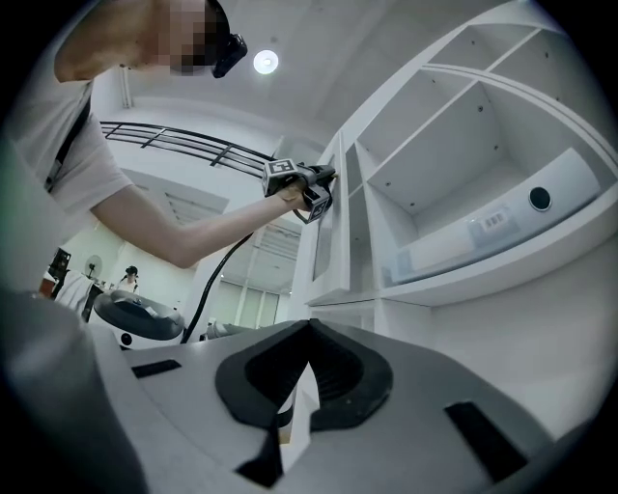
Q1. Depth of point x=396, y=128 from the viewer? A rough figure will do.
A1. Point x=396, y=128 is at a depth of 43 cm.

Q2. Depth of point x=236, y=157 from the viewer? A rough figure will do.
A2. Point x=236, y=157 is at a depth of 211 cm.

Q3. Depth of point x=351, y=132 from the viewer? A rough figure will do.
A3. Point x=351, y=132 is at a depth of 130 cm.

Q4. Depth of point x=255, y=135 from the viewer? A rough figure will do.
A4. Point x=255, y=135 is at a depth of 271 cm.

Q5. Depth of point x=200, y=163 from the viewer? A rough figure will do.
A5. Point x=200, y=163 is at a depth of 157 cm.

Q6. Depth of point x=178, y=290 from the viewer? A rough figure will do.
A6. Point x=178, y=290 is at a depth of 369 cm.

